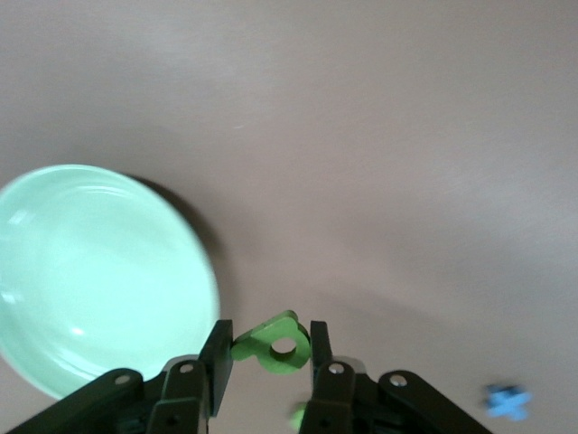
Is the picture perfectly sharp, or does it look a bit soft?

It looks a bit soft, with the small blue piece noticeably blurry.

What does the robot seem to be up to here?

It seems to be picking up or moving a small object held between its fingers.

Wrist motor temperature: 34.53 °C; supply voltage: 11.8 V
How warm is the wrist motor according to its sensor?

The wrist motor temperature reads 34.53 °C.

I need the actual distance from the spot at pixel (289, 265) to the spot at pixel (219, 59), not the on-screen one. In inches, please. Answer in JSON.

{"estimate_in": 6.2}

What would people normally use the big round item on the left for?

It looks like a dish, which is normally used for serving or holding food.

Pick the nearer of the spot at pixel (437, 174) and the green plate at (54, 272). Answer in JSON.

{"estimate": "spot at pixel (437, 174)"}

